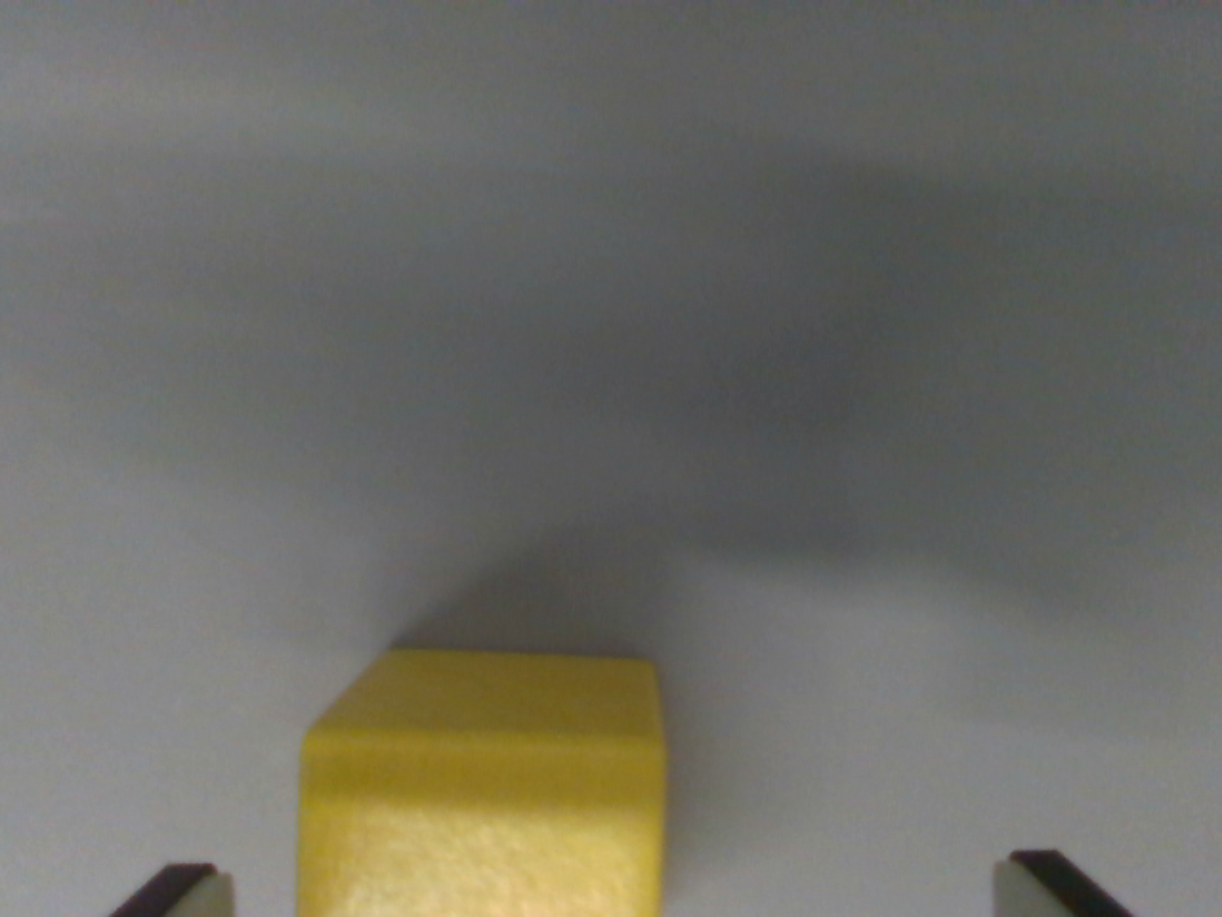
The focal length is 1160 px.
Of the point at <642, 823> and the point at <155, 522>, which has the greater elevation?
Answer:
point at <642, 823>
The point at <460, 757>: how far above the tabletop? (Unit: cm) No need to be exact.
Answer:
4
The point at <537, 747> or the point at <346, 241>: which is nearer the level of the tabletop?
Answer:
point at <346, 241>
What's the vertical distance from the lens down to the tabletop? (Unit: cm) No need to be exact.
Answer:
18
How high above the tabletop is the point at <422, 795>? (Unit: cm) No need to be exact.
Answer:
4
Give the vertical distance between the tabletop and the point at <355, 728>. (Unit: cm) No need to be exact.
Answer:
4
